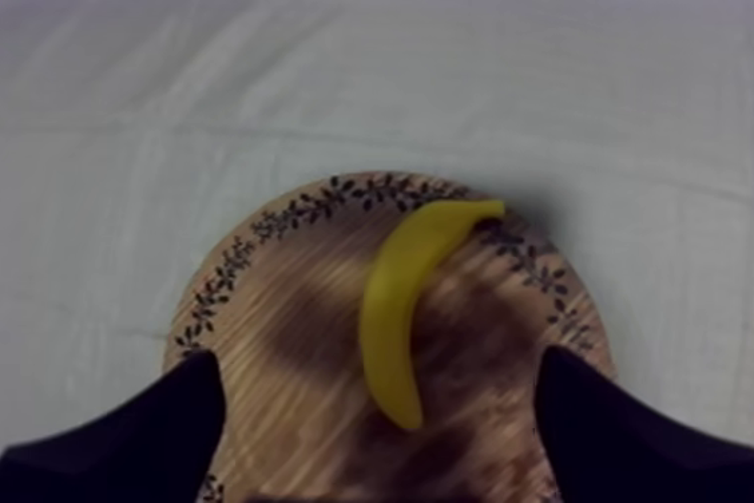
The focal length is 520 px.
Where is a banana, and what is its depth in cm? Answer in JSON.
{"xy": [405, 307], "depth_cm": 29.9}
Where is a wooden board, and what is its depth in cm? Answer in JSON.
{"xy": [277, 348], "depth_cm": 33.8}
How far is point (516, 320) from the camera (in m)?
0.317
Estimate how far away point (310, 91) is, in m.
0.363
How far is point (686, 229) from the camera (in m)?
0.318
